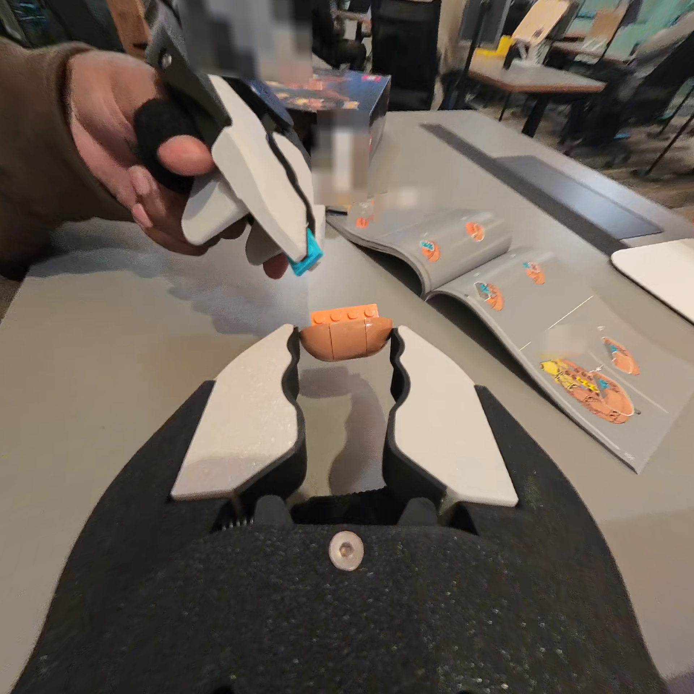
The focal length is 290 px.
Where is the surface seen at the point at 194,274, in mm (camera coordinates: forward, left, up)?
(265, 139, 66)

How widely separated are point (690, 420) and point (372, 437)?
0.732 feet

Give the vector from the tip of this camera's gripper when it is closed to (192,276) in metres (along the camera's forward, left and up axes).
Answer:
(0.118, 0.139, 0.055)

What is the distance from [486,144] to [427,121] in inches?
5.78

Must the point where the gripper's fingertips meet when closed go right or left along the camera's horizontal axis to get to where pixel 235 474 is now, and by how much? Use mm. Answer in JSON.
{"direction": "left", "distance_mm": 25}

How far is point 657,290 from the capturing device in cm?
28.4

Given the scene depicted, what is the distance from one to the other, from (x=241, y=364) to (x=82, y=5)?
2.47 meters

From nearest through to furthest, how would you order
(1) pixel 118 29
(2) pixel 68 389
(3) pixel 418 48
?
(2) pixel 68 389
(3) pixel 418 48
(1) pixel 118 29

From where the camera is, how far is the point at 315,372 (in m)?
0.21

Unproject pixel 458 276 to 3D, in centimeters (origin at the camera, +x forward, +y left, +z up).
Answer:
(27.5, -10.5, 6.6)

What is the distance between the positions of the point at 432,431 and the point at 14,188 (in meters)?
0.28

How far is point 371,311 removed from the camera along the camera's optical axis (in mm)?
138

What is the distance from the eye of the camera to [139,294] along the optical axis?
24.5 centimetres

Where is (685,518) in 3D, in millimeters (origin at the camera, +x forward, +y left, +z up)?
(162, -188, -95)

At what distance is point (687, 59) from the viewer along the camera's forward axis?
2.30 metres

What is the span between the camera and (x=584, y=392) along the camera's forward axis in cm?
20.5

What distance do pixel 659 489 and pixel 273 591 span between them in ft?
0.78

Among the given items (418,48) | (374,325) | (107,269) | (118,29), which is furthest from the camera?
(118,29)

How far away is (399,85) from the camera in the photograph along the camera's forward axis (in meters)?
1.80

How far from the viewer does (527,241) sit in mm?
334

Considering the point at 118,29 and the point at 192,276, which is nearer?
the point at 192,276

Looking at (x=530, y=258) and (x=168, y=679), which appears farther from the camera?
(x=530, y=258)

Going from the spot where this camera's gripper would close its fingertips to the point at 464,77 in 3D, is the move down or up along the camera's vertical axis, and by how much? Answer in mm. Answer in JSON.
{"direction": "up", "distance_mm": 1511}

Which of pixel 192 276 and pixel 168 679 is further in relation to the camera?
pixel 192 276

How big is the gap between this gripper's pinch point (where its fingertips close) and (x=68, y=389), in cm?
18.7

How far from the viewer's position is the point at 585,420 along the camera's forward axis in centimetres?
19.2
